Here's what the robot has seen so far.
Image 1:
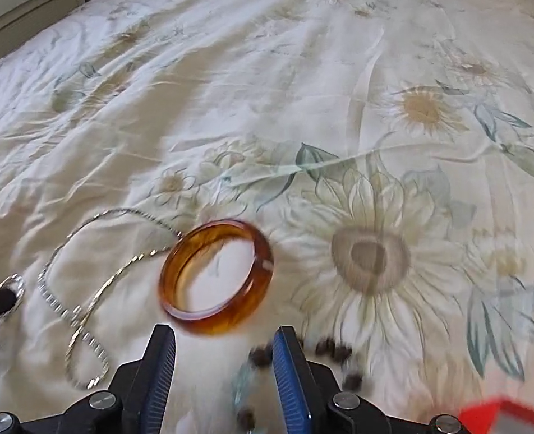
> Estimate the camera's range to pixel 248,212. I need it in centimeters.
About 23.0 cm.
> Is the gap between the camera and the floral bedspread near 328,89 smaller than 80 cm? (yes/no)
yes
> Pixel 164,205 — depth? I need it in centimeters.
Estimated at 24.9 cm.
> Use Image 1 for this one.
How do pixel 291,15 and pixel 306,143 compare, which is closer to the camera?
It's pixel 306,143.
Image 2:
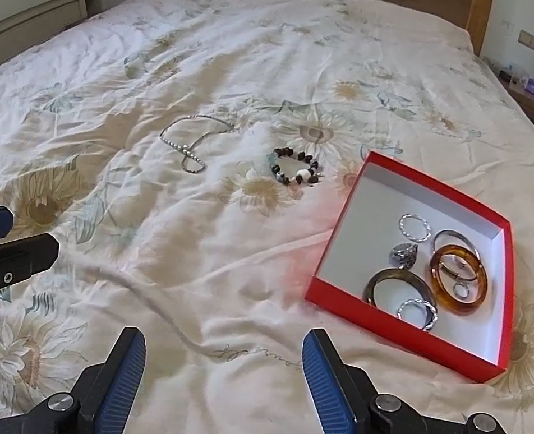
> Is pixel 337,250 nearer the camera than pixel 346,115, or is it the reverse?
Going with pixel 337,250.
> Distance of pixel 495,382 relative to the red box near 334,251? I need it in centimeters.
approx 21.3 cm
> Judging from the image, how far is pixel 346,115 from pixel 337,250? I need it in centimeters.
Roughly 28.8 cm in a straight line.
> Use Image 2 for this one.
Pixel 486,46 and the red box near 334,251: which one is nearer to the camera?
The red box near 334,251 is in front.
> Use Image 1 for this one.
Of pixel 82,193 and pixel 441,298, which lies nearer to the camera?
Pixel 441,298.
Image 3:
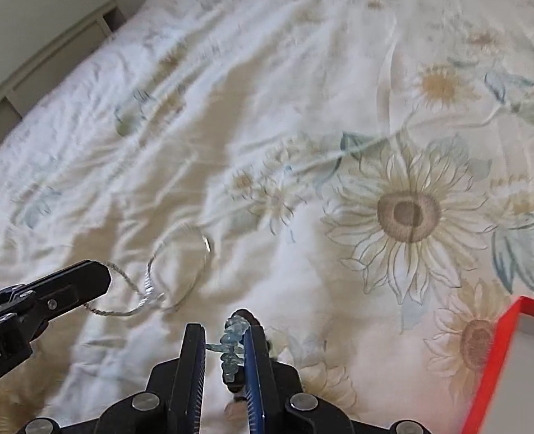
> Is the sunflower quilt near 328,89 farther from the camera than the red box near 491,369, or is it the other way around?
That would be the sunflower quilt.
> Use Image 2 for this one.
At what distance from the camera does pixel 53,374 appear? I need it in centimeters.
I'd estimate 20.5 cm.
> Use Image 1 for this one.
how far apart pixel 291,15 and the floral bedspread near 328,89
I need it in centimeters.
I get 26.9 cm.
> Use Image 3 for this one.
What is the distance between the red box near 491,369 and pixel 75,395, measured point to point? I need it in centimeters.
I get 29.8 cm.
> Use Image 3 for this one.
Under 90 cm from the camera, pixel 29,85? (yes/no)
no
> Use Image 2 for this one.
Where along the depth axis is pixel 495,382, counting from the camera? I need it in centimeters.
Pixel 495,382 sits about 24.5 cm away.
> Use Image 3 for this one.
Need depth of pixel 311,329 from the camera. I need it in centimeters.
It's roughly 21.2 cm from the lens.
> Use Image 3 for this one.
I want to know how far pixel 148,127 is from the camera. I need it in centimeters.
Close to 45.3 cm.
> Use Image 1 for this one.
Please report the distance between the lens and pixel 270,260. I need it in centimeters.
About 18.9 cm from the camera.
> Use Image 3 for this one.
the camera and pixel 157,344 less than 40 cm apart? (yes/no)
yes
